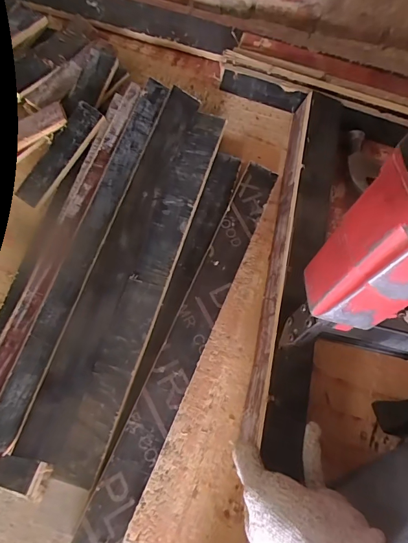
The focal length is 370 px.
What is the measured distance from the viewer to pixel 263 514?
301 millimetres

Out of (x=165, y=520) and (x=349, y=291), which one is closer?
(x=349, y=291)

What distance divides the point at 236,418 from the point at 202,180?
314 mm

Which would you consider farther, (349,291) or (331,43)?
(331,43)

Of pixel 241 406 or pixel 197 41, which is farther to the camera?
pixel 197 41

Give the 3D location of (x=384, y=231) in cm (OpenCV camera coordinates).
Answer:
(11.1, -2.5, 22.6)

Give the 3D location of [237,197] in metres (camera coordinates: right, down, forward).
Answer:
(0.045, -0.101, 0.498)

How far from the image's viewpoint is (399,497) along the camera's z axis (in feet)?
1.092

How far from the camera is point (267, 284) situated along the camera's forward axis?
475 mm

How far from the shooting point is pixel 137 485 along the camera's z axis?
38.4 cm

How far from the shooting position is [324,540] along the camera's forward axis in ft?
0.863

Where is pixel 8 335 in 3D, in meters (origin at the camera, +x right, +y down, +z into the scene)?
(-0.213, 0.070, 0.399)

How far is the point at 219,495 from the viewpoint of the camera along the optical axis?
1.332 feet

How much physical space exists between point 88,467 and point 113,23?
0.670 m

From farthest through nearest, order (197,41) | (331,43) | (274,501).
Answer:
(331,43) > (197,41) > (274,501)

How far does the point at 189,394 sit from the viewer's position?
0.439 meters

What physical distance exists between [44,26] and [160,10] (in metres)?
0.191

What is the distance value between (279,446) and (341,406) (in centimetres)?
11.4

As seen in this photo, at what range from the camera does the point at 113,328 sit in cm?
42.8

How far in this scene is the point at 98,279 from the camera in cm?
42.5

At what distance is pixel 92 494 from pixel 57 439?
66 mm

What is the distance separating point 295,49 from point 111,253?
444mm

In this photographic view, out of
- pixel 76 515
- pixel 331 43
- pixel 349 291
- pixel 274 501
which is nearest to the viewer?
pixel 349 291
